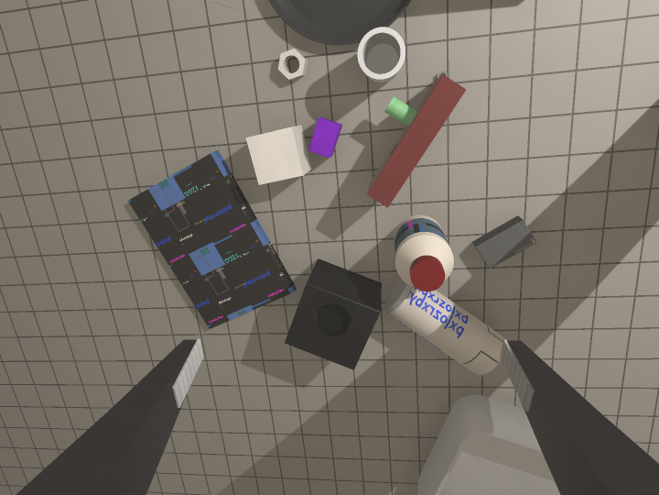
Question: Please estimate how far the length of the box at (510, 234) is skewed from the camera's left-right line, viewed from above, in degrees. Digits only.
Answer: 35

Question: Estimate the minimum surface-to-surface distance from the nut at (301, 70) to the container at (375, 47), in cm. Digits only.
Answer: 5.6

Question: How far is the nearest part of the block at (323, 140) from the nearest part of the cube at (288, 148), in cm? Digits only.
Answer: 0.6

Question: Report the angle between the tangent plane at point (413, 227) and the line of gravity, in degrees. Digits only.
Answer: 0

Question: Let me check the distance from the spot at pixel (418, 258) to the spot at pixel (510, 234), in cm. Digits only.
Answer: 13.0

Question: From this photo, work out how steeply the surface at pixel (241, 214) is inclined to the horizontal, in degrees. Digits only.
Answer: 0

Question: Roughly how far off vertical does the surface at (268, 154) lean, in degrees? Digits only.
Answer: 90

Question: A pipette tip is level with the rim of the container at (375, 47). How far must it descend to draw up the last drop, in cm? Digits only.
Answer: 5.7

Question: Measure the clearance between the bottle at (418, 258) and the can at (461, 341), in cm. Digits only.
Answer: 0.8

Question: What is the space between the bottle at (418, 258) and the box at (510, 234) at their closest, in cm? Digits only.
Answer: 3.1

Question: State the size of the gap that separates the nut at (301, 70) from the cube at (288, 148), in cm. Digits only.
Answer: 4.6

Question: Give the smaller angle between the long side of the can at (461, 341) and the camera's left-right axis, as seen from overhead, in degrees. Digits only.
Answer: 34

